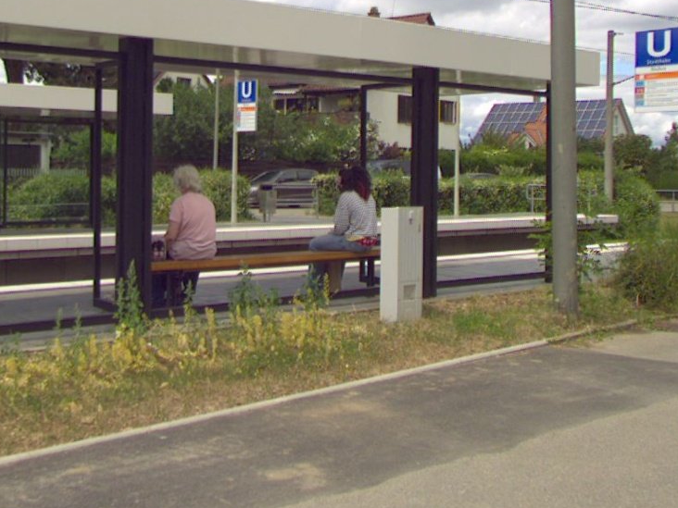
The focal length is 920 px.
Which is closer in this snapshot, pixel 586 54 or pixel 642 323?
pixel 642 323

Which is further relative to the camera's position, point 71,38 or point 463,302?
point 463,302

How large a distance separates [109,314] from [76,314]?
0.36 meters

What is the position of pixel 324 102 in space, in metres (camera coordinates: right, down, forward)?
(-0.89, -8.10, 50.80)

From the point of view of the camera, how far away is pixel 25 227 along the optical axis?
19.1m

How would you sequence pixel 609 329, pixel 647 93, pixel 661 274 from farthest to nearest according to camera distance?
pixel 647 93 → pixel 661 274 → pixel 609 329

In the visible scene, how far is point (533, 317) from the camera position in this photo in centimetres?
935

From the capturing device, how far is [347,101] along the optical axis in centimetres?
4694

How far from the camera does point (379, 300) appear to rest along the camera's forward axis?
9.39 metres

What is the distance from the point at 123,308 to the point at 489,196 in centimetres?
2430

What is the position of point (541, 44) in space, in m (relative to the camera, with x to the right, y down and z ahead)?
(2.30, -2.33, 10.86)

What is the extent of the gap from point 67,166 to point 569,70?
1085 inches

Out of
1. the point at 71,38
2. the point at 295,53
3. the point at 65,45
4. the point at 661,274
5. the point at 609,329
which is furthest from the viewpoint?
the point at 661,274

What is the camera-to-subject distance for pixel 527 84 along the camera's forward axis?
1250 cm

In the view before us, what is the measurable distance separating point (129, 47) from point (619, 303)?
6.14m

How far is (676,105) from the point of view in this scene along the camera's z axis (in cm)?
1413

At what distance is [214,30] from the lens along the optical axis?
7704 mm

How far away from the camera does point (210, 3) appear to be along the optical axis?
763 centimetres

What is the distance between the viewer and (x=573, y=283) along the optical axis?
9384mm

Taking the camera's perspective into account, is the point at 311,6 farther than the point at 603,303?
No

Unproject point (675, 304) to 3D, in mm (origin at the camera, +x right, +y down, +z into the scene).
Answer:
(3657, 513, 10883)

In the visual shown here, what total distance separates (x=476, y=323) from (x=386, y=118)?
40511 mm

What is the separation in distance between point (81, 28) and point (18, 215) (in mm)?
13422
